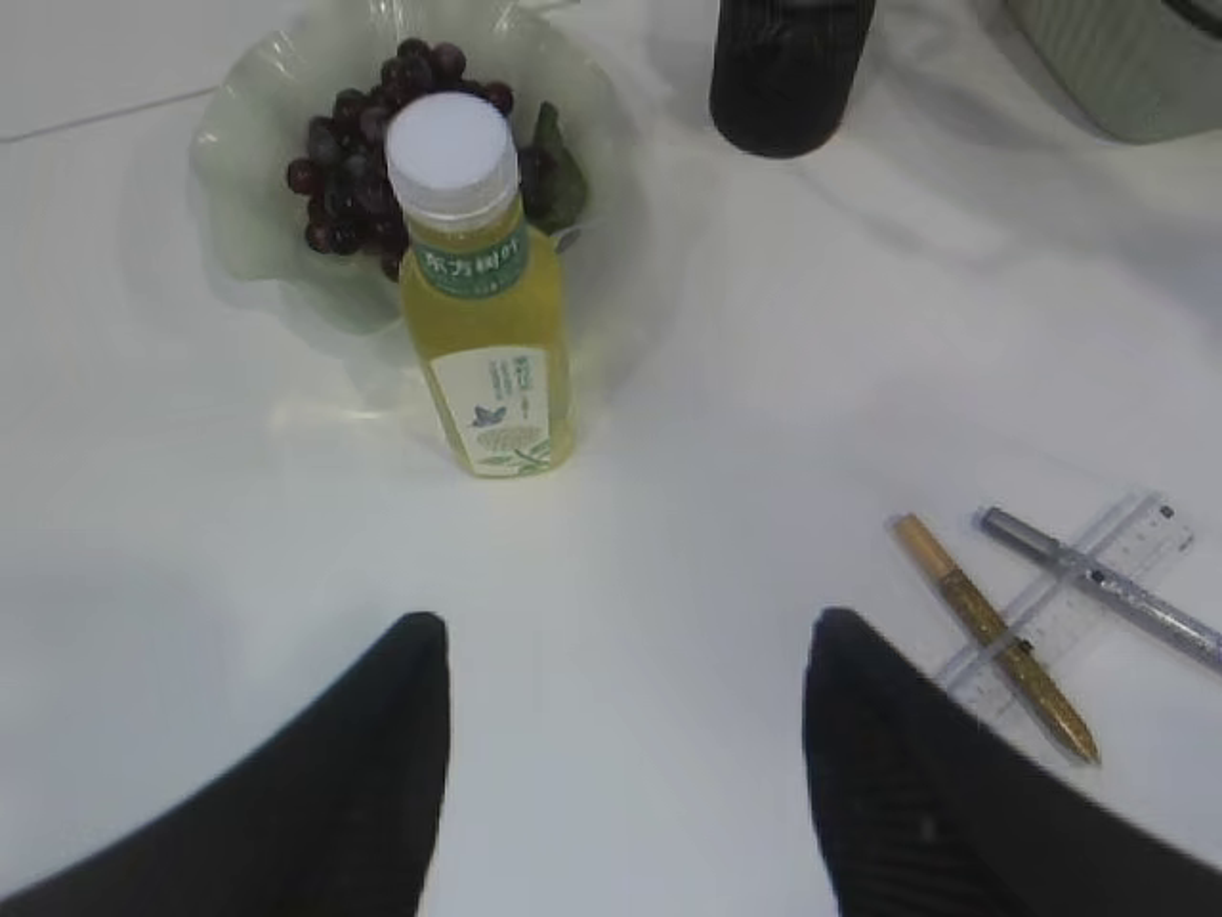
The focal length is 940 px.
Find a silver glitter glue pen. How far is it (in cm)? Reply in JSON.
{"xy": [1156, 616], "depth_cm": 42.5}
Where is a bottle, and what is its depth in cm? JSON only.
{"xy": [482, 291], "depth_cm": 32.9}
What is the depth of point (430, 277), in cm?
32.7
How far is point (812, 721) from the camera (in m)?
0.116
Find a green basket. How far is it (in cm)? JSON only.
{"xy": [1138, 62], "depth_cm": 50.1}
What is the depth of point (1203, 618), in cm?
43.3
